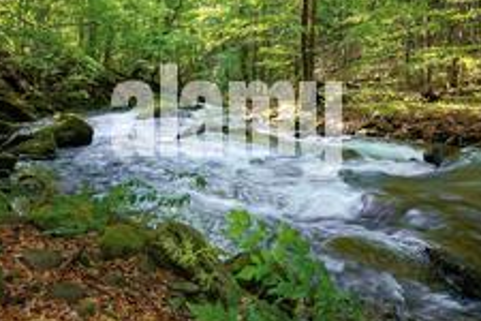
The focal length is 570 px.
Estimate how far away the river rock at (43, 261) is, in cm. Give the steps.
Edges: (22, 260), (64, 258)
Physical span ≈ 38.0 cm
Span in the image = sqrt((64 - 22)^2 + (260 - 258)^2) = 42 px
Distance = focal length * physical span / span in the image = 570 * 38.0 / 42 = 515.7 cm
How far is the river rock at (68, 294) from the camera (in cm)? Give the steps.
Edges: (51, 286), (84, 297)
Physical span ≈ 28.2 cm
Span in the image = sqrt((84 - 51)^2 + (297 - 286)^2) = 35 px
Distance = focal length * physical span / span in the image = 570 * 28.2 / 35 = 459.3 cm
